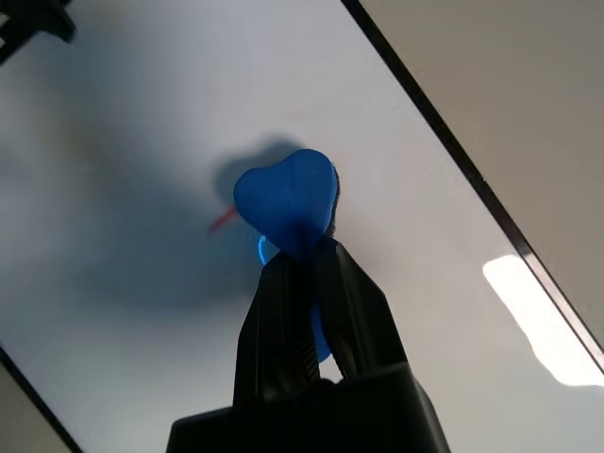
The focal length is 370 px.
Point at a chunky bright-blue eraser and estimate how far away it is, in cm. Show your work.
Position in the image: (283, 194)
Opposite edges: (262, 168), (329, 226)
Size in pixels = √((329 − 262)² + (226 − 168)²) = 89 px
Physical size ≈ 3.2 cm
Depth = focal length × physical size / size in pixels = 370 × 3.2 / 89 = 13.3 cm
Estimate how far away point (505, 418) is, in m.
0.159
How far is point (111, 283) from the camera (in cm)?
16.8
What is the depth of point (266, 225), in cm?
12.7
